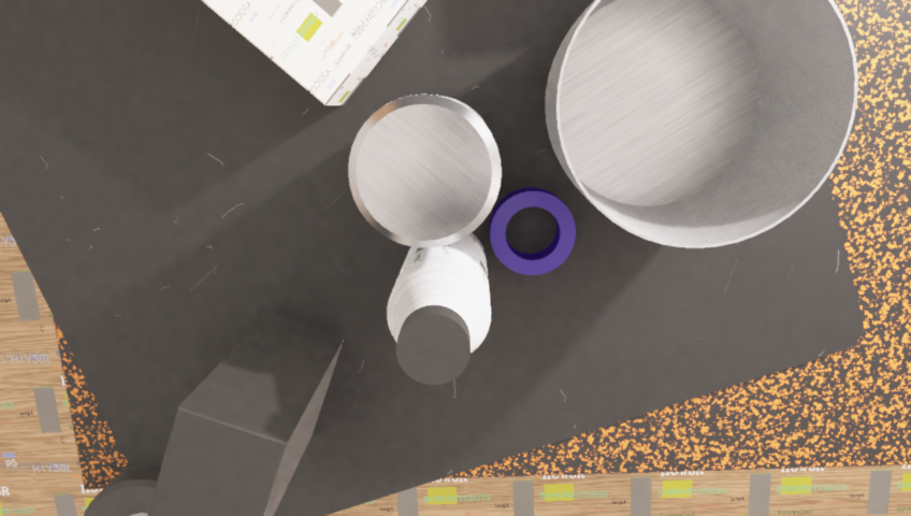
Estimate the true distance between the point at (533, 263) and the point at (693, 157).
about 0.11 m
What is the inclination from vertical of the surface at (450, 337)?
about 90 degrees
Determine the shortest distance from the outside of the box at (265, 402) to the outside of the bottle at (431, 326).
about 0.06 m
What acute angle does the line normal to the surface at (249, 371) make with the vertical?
about 90 degrees
